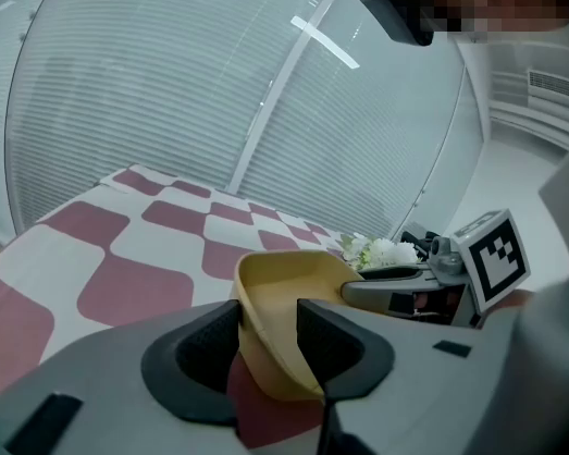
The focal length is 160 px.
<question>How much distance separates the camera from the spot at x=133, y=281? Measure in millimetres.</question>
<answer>105 millimeters.</answer>
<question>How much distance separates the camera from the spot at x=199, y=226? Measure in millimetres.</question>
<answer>220 millimeters.</answer>
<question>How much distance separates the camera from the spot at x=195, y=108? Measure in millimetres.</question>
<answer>374 millimeters.</answer>
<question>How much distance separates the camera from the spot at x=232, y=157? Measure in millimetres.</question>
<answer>494 millimeters.</answer>
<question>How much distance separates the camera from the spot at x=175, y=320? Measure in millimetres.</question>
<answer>60 millimeters.</answer>
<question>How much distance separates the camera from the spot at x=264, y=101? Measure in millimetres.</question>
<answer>426 millimeters.</answer>
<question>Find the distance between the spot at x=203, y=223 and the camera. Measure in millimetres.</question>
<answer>233 millimeters.</answer>
